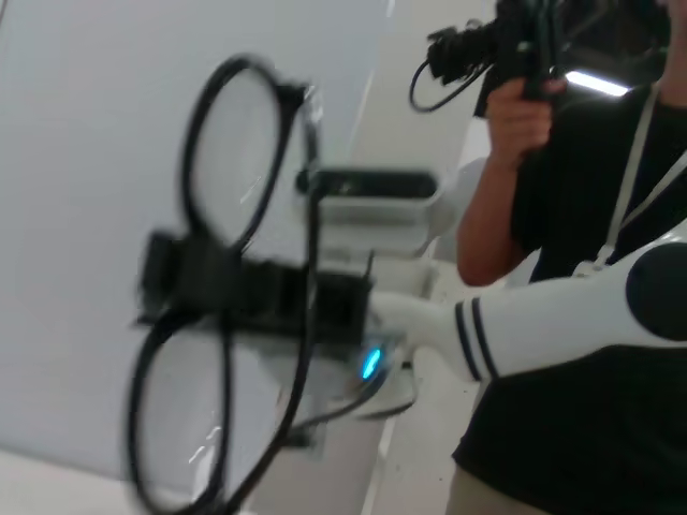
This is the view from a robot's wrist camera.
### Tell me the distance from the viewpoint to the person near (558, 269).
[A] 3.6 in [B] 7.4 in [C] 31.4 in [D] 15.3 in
[C] 31.4 in

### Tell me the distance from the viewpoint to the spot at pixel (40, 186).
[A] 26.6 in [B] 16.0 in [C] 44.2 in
[A] 26.6 in

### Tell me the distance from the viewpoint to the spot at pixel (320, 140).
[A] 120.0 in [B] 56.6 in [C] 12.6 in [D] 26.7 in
[D] 26.7 in

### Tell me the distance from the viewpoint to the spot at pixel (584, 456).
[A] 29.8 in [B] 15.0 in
[A] 29.8 in

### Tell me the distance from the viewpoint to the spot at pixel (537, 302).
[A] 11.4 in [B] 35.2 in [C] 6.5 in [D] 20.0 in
[D] 20.0 in

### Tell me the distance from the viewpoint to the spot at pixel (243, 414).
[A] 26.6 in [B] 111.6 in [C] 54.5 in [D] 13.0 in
[A] 26.6 in

